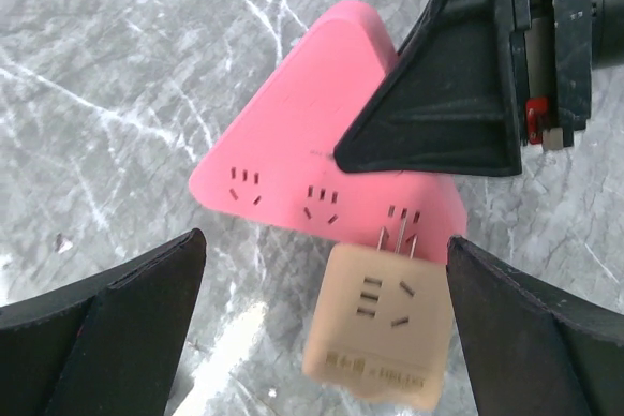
Q1. Looking at this image, which object is farther from the gripper's fingertips: the metal prong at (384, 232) or the beige square adapter block at (382, 323)?
A1. metal prong

Q2. The pink power strip stays where it is. Does the metal prong need to be moved left or right to reach it?
A2. left

Q3. Given the pink power strip, is the beige square adapter block at (382, 323) down or up from it in the picture?
A3. down

Q4. Does the gripper undershoot the pink power strip with its fingertips when it advances 30mm in its pointing direction? (yes/no)
A4. Yes.

